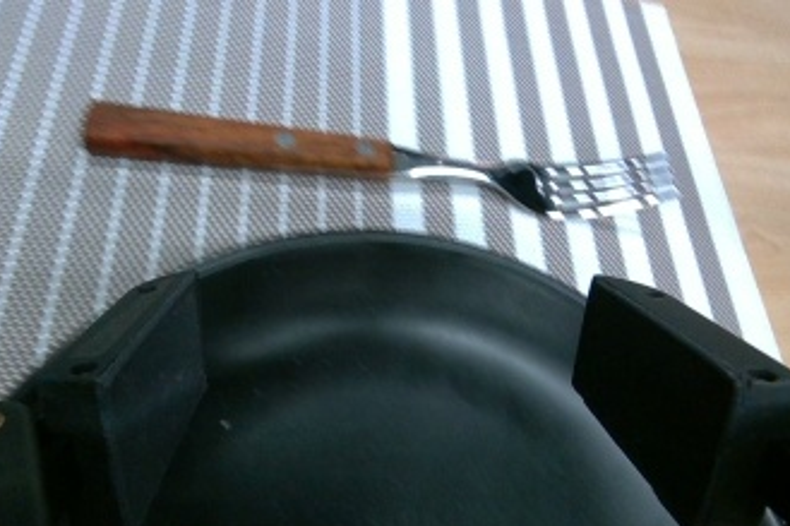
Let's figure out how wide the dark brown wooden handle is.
14 mm
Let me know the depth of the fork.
207 mm
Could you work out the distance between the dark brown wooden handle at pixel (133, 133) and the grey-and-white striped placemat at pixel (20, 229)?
43 mm
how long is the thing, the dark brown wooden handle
97 mm
